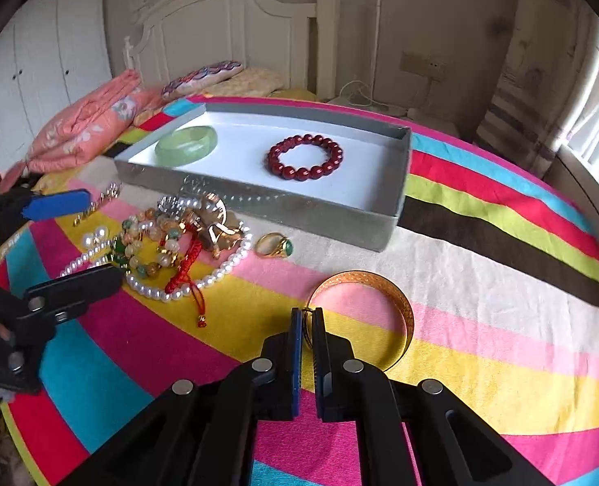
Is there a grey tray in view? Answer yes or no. Yes
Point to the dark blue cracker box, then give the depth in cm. I can't see the dark blue cracker box here.
